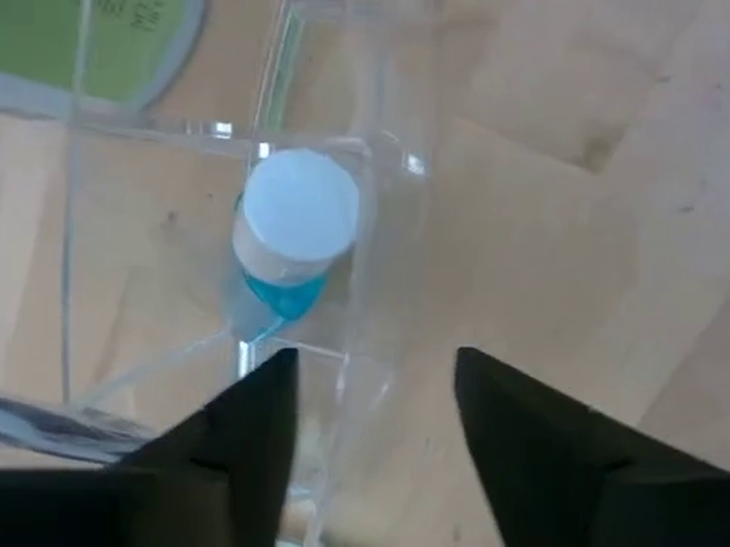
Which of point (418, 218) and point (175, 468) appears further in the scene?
point (418, 218)

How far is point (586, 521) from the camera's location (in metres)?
0.06

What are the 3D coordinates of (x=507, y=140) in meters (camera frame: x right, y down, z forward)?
(0.043, -0.040, 0.153)

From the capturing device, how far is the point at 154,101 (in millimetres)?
180

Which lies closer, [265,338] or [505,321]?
[505,321]

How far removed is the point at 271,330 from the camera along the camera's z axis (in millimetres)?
183

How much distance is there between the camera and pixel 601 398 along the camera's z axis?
0.16 m

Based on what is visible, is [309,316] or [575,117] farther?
[309,316]

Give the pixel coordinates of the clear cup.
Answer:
(219, 274)

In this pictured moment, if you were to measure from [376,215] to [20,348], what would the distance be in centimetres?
18.2

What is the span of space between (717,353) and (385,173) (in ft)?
0.36

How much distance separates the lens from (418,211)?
0.16 meters

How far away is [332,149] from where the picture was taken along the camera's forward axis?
16.7 centimetres

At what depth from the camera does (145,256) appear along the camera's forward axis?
0.19 meters

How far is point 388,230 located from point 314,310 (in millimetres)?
40

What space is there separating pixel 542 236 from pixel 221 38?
12.7cm

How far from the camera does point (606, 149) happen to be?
147 millimetres

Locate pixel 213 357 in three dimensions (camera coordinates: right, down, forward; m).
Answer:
(-0.060, 0.034, 0.192)
